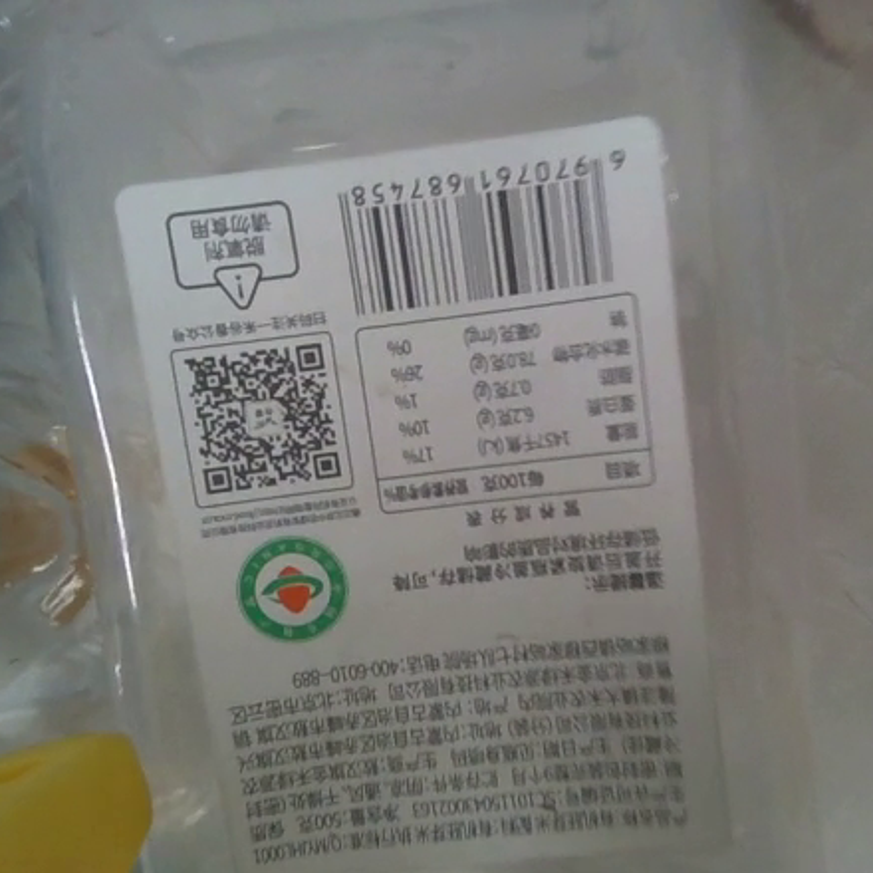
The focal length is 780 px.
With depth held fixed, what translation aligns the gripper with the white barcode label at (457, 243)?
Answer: 0.008 m left, 0.058 m up
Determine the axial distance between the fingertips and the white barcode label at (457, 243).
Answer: 0.021 m
